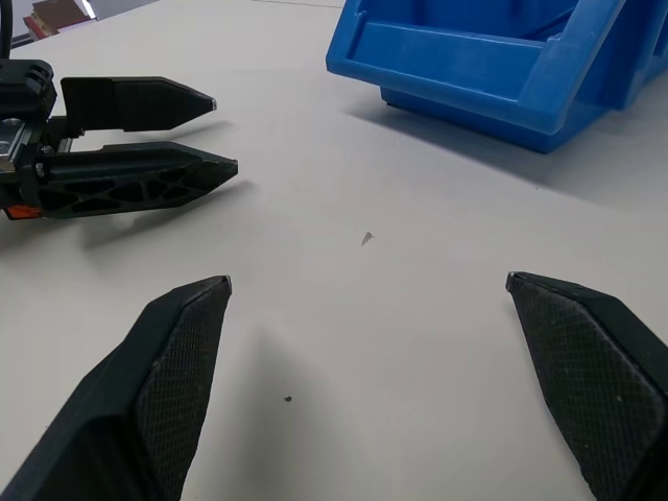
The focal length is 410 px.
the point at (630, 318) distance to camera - 0.070 m
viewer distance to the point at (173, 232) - 0.177 m
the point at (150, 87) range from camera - 0.224 m
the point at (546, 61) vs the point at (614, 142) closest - the point at (546, 61)
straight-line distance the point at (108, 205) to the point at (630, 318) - 0.185 m
